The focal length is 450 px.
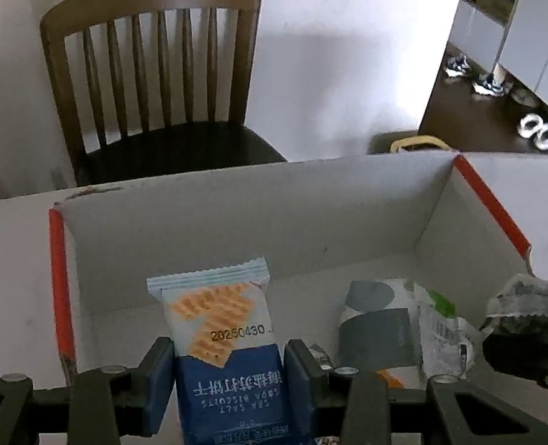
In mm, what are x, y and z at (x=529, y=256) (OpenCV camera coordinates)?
(167, 20, 261)

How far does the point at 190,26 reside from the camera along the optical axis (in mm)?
892

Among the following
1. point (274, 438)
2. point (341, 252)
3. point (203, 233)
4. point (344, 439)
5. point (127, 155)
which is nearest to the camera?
point (344, 439)

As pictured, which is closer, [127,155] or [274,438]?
[274,438]

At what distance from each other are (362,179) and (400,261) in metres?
0.11

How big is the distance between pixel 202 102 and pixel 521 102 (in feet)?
7.09

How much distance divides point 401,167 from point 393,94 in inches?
42.03

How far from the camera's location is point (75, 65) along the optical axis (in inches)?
32.14

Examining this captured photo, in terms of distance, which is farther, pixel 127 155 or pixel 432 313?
pixel 127 155

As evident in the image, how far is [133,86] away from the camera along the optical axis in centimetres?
92.8

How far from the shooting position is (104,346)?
28.6cm

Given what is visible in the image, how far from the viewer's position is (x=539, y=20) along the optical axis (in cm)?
195.6

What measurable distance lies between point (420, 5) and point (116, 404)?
1.24 meters

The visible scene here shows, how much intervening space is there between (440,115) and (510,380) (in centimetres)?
211.5

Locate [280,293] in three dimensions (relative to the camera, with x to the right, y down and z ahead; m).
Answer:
(0.005, 0.053, 0.338)

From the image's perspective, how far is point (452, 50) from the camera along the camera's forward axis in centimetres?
262.4

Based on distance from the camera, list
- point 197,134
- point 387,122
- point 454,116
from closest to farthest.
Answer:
point 197,134, point 387,122, point 454,116

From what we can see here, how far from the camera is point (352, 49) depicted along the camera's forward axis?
112.1 cm

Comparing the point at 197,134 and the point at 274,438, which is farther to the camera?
the point at 197,134

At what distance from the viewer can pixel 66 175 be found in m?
1.09

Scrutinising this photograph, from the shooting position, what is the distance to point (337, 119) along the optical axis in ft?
4.19

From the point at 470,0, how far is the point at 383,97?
5.801 ft

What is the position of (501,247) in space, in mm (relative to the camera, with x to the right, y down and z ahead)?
(155, 15, 280)
